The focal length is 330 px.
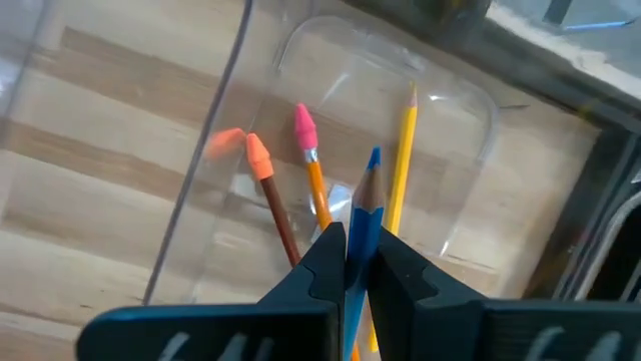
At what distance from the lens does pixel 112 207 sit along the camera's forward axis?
0.185 meters

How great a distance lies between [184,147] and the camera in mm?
186

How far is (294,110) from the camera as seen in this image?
0.191 m

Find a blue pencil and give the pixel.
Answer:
(366, 201)

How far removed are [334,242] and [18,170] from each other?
0.189 m

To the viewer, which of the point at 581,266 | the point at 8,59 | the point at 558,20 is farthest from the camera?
the point at 581,266

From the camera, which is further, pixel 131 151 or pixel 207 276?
pixel 207 276

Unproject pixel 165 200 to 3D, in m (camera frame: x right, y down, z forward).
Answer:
(-0.094, 0.011, 0.189)

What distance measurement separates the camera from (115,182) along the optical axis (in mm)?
183

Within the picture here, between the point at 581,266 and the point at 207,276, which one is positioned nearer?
the point at 207,276

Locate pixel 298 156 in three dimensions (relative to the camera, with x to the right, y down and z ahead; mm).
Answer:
(-17, -15, 197)

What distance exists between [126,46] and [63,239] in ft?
0.373

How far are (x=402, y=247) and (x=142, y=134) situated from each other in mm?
161

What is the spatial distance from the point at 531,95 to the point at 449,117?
61 mm

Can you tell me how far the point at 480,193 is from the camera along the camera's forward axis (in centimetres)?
22.3

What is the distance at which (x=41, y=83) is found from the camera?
168mm

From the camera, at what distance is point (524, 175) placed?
0.227 metres

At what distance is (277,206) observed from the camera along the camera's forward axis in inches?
7.63
